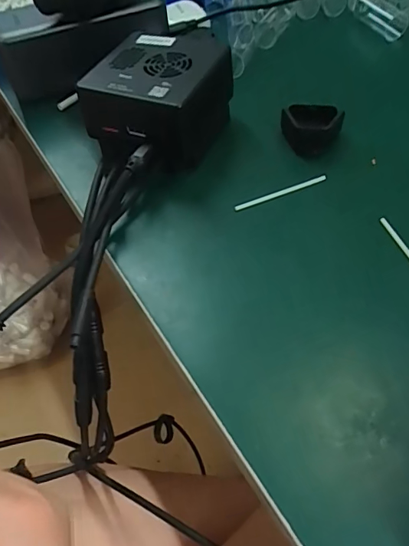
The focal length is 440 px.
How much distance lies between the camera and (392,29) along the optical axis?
0.369 meters

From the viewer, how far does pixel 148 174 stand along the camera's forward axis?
26.5 cm

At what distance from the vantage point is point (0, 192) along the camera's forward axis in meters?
0.906

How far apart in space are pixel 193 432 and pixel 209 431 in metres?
0.021

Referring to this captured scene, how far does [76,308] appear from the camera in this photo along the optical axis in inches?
8.35

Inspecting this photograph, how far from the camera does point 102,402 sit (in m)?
0.272

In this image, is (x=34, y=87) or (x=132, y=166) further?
(x=34, y=87)

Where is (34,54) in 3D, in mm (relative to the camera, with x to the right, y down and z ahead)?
(-132, -170, 338)

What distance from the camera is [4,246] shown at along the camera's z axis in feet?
3.039

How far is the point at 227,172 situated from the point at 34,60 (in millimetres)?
187

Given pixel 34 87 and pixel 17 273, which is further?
pixel 17 273

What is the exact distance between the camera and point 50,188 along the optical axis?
1.169 m

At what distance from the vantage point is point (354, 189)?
0.265 meters

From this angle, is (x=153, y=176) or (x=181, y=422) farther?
(x=181, y=422)

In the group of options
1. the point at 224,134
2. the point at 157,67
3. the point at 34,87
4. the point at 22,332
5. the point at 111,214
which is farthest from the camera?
the point at 22,332

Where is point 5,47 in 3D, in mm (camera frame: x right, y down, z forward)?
(-147, -166, 322)

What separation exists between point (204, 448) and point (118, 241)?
0.395m

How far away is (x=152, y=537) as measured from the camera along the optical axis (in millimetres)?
327

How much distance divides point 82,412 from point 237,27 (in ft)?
1.081

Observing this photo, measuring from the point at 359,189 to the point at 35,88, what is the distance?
0.251 meters

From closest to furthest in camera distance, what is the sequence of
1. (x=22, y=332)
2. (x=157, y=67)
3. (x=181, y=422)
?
1. (x=157, y=67)
2. (x=181, y=422)
3. (x=22, y=332)

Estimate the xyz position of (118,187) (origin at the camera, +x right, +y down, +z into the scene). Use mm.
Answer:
(-49, -48, 246)
